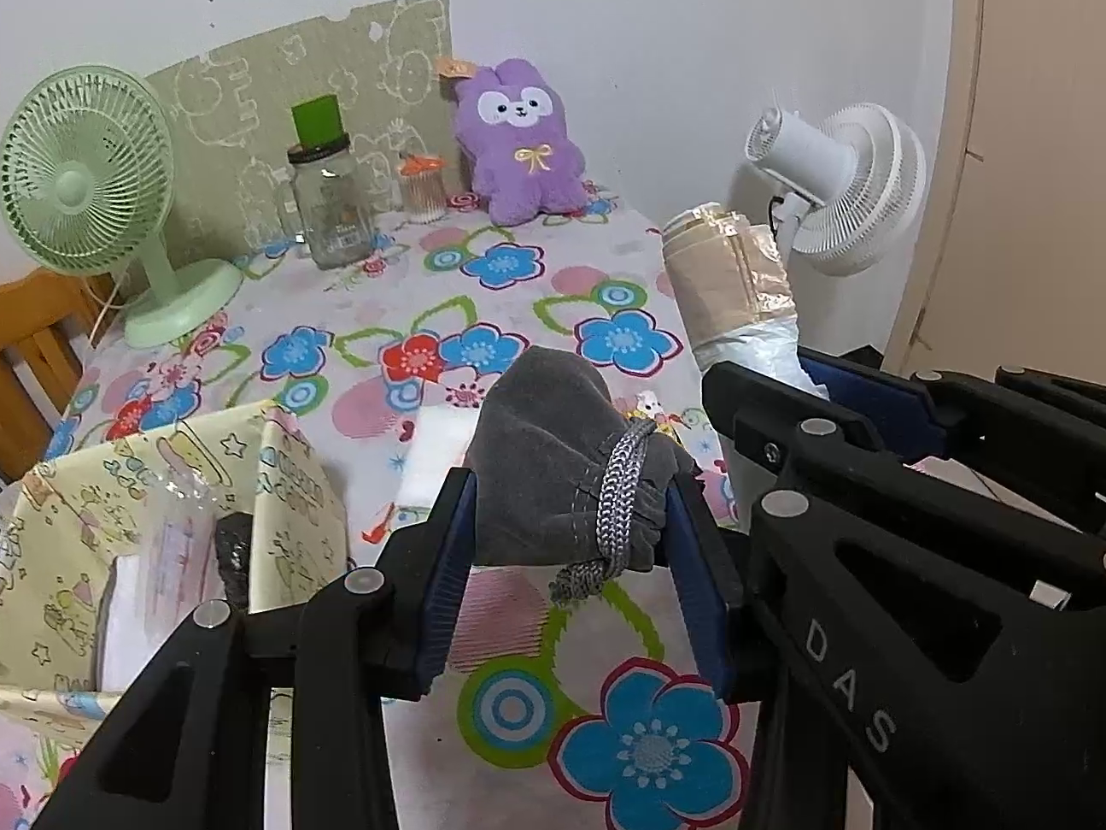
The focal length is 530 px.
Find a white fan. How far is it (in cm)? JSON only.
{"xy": [848, 175], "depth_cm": 66.5}
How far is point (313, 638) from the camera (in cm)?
6.1
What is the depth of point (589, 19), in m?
0.617
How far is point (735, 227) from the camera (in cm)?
13.6
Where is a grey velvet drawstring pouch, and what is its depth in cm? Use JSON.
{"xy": [572, 480], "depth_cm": 11.3}
